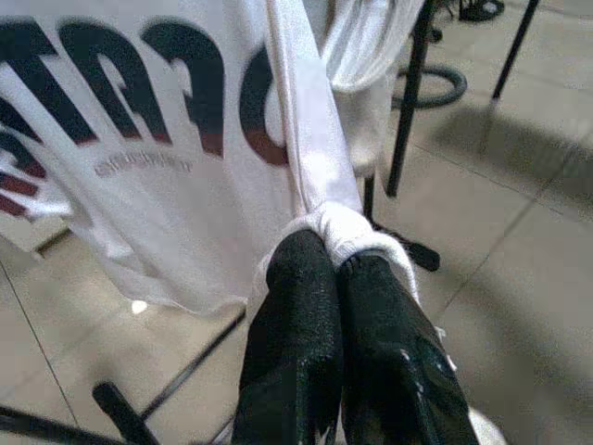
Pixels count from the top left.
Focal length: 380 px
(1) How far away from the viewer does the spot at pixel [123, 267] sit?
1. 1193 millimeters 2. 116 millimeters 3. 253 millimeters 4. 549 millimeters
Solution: 4
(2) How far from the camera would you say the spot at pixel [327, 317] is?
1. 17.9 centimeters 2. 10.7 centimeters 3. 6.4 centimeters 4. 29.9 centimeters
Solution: 3
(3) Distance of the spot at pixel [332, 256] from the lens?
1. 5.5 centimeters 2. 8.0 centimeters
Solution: 2
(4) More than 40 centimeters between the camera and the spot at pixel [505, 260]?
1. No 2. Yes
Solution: 2
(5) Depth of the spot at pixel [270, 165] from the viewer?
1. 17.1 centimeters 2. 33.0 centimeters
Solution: 2
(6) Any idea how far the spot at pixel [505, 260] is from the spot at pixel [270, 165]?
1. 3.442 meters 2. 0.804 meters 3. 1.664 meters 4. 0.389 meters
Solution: 2
